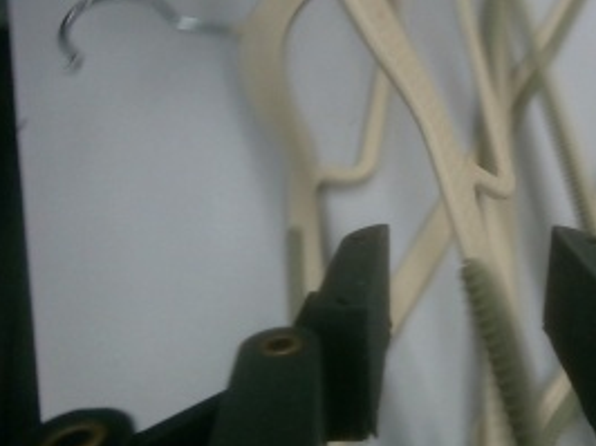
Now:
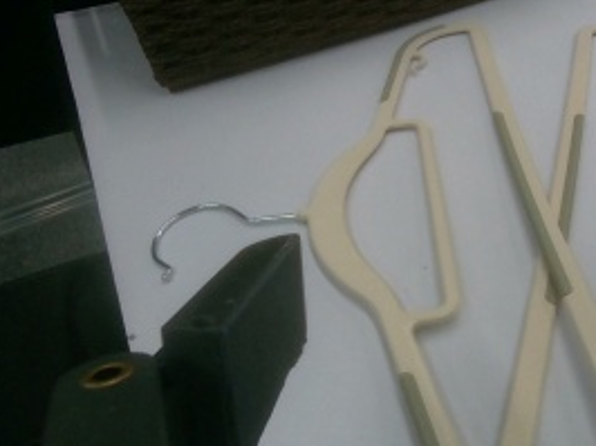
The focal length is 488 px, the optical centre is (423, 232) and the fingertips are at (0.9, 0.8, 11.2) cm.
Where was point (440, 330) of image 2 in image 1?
[348, 190]
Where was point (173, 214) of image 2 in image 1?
out of view
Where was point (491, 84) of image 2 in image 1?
out of view
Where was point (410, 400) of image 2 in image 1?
[293, 256]
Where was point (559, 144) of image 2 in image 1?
[551, 11]
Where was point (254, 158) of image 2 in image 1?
out of view
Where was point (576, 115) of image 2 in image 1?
out of view
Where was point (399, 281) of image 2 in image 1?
[321, 130]
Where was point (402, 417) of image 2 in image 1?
[281, 272]
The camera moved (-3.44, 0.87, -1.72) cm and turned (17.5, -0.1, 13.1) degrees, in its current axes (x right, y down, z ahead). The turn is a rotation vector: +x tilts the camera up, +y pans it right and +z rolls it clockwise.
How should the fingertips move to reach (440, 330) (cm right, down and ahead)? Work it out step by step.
Match in image 1: (348, 190)
Lens distortion: small
With the camera's turn undone = (348, 190) rotated by (-17.5, 0.1, -13.1) degrees = (357, 358)
Shift in x = 357 − 440 = -83 px
Pixels from centre = 357 − 423 = -66 px
Depth = (focal length × move right − pixels from centre × move ahead) ÷ shift = (488 × (-3.44) − (-66) × (-1.72)) ÷ (-83) = (-1678.72 − 113.52) ÷ (-83) = -1792.24 ÷ (-83) = 21.6 cm
Right of the camera = (x − centre x) × depth ÷ focal length = (440 − 423) × 21.6 ÷ 488 = 0.8 cm
Down from the camera = (y − centre y) × depth ÷ focal length = (330 − 232) × 21.6 ÷ 488 = 4.3 cm
From the fingertips = (right, down, depth) − fingertips = (0.8, 4.3, 21.6) − (0.9, 0.8, 11.2) = (-0.1, 3.5, 10.4) cm
Would closing now pinch that exact spot? no
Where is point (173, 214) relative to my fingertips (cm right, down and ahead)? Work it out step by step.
Match in image 1: out of view, so can't triangulate
Depth ≈ 26.8 cm
Right of the camera = (x − centre x) × depth ÷ focal length = (173 − 423) × 26.8 ÷ 488 = -13.7 cm
Down from the camera = (y − centre y) × depth ÷ focal length = (214 − 232) × 26.8 ÷ 488 = -1.0 cm
From the fingertips = (right, down, depth) − fingertips = (-13.7, -1.0, 26.8) − (0.9, 0.8, 11.2) = (-14.6, -1.8, 15.6) cm
Would closing now pinch that exact spot? no
